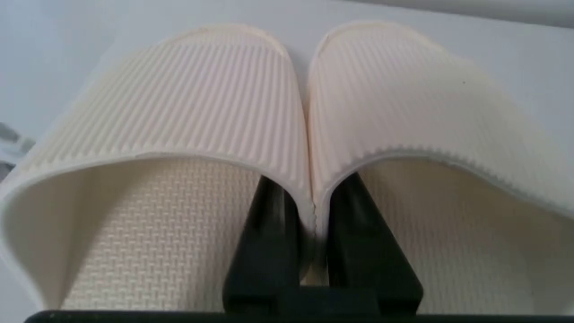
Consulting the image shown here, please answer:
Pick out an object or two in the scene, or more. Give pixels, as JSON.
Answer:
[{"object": "cream slippers", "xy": [180, 135]}]

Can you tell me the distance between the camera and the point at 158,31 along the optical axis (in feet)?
0.766
